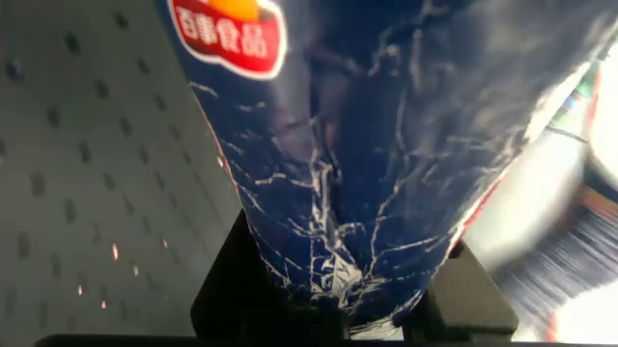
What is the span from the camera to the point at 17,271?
151mm

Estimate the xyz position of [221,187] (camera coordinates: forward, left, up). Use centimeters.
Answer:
(26.7, 7.2, -1.0)

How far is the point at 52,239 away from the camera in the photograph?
6.28 inches

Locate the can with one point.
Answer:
[387,145]

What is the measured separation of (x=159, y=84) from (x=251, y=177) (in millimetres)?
153

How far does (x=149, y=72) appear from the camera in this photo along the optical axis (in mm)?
168

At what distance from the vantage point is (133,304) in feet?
0.759

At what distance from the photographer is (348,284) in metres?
0.064

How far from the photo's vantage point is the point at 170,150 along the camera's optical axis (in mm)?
203

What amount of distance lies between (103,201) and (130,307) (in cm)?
9.9

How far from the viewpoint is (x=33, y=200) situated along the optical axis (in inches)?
5.66

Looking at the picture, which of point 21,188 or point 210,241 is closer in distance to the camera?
point 21,188

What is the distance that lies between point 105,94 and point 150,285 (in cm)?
15.0

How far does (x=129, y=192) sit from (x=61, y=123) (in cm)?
5.8

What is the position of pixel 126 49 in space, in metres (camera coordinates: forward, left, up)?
(0.154, 0.087, 0.060)

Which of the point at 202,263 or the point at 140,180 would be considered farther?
the point at 202,263

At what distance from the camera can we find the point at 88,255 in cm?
18.2
